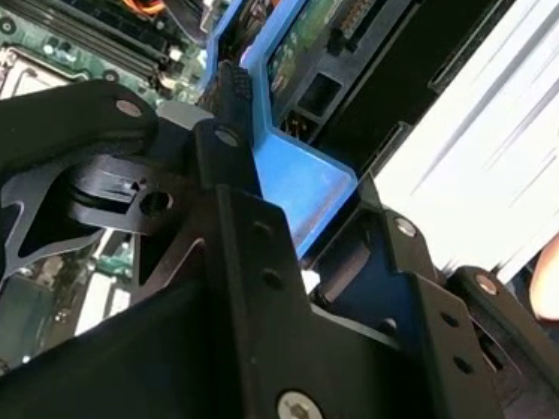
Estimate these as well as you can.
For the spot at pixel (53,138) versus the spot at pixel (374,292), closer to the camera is the spot at pixel (53,138).
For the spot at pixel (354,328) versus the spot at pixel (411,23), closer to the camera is the spot at pixel (354,328).
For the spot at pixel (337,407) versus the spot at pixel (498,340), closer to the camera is the spot at pixel (337,407).
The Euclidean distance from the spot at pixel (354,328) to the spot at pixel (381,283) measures 0.020 metres.
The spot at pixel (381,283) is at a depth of 0.115 metres.
